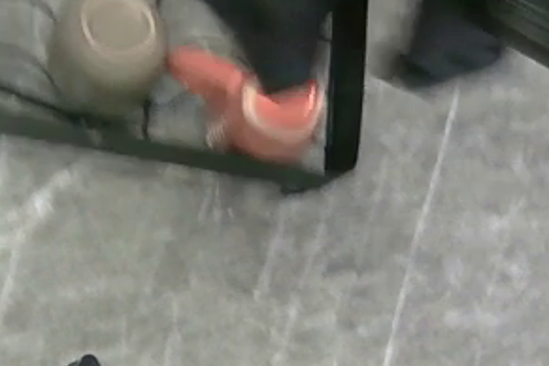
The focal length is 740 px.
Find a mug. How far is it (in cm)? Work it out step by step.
Pixel: (110, 36)
Edges: (59, 15), (163, 69)
Span in the image = sqrt((163 - 59)**2 + (69 - 15)**2) = 117 px
True span ~ 6.1 cm
Depth = focal length * true span / span in the image = 740 * 6.1 / 117 = 38.6 cm
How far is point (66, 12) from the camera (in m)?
0.397
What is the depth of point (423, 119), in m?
0.563
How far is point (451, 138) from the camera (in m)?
0.572
